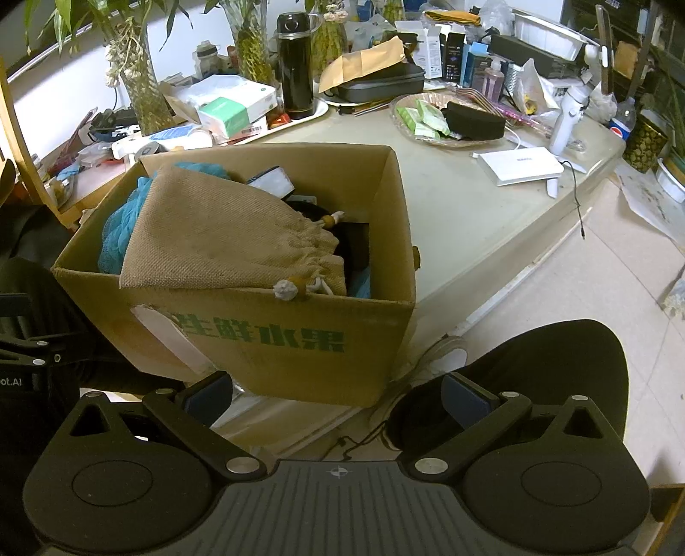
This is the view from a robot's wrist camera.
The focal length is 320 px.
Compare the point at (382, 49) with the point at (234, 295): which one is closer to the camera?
point at (234, 295)

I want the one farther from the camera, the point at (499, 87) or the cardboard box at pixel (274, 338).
point at (499, 87)

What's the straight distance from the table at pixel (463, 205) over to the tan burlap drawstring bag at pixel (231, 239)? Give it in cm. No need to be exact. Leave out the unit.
38

